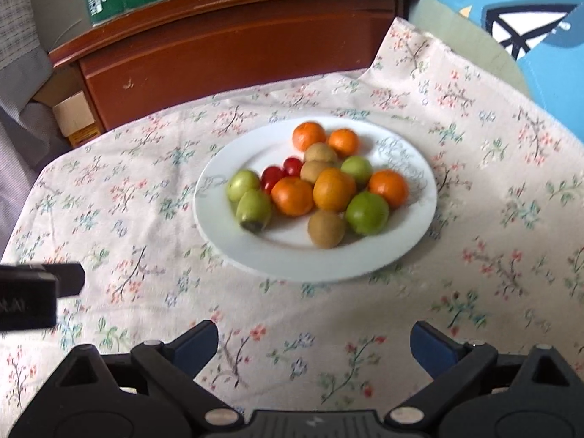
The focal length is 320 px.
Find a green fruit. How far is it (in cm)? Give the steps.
Pixel: (368, 209)
Opposite edges: (347, 207), (387, 221)
Span in the image = √((387 - 347)² + (221 - 207)²) = 42 px
Physical span ≈ 2.9 cm
Distance from the camera = focal length × physical span / span in the image = 320 × 2.9 / 42 = 22.1 cm
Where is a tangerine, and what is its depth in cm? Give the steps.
Pixel: (291, 194)
Opposite edges: (271, 198), (312, 195)
Span in the image = √((312 - 271)² + (198 - 195)²) = 41 px
Physical span ≈ 3.0 cm
Distance from the camera = focal length × physical span / span in the image = 320 × 3.0 / 41 = 23.4 cm
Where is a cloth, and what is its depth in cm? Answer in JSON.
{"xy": [535, 249], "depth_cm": 21.3}
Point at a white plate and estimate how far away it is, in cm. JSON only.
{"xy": [281, 253], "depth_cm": 21.6}
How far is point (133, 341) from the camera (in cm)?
18.7
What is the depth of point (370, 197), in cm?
21.5
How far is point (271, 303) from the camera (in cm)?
20.3
